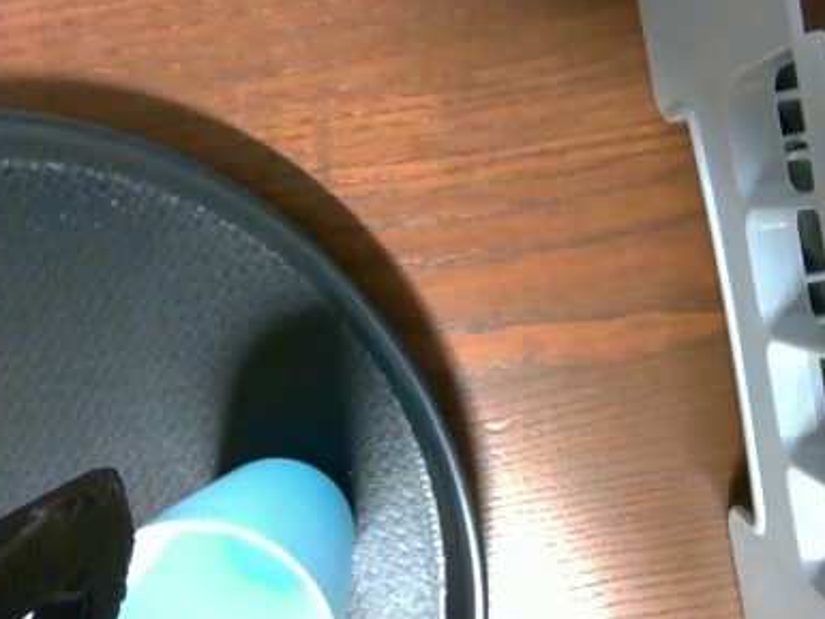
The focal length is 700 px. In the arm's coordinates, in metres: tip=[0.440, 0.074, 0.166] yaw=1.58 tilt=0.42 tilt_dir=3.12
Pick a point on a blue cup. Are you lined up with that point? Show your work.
Blue cup: pixel (238, 575)
Spot straight below the gripper: (476, 355)
Gap right in the image ≈ -0.087 m
Gap up in the image ≈ -0.079 m
Image right, in the arm's axes = (cos(yaw), sin(yaw)) = (cos(1.58), sin(1.58)) = (-0.009, 1.000)
Image up, in the arm's axes = (-sin(yaw), cos(yaw)) = (-1.000, -0.009)
Move = gap right × image right + gap up × image up = -0.087 × (-0.009, 1.000) + (-0.079) × (-1.000, -0.009) = (0.080, -0.086) m
Target = tip + move = (0.440, 0.074) + (0.080, -0.086) = (0.520, -0.012) m
Distance to move = √(0.080² + (-0.086)²) = 0.117 m
Lined up (within 0.02 m)? 0.117 ≥ 0.02, so no
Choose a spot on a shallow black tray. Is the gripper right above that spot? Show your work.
Shallow black tray: pixel (185, 352)
Spot straight below the gripper: (476, 355)
Gap right in the image ≈ -0.112 m
Gap up in the image ≈ 0.001 m
Image right, in the arm's axes = (cos(yaw), sin(yaw)) = (cos(1.58), sin(1.58)) = (-0.009, 1.000)
Image up, in the arm's axes = (-sin(yaw), cos(yaw)) = (-1.000, -0.009)
Move = gap right × image right + gap up × image up = -0.112 × (-0.009, 1.000) + 0.001 × (-1.000, -0.009) = (0.000, -0.112) m
Target = tip + move = (0.440, 0.074) + (0.000, -0.112) = (0.440, -0.038) m
Distance to move = √(0.000² + (-0.112)²) = 0.112 m
Lined up (within 0.02 m)? 0.112 ≥ 0.02, so no
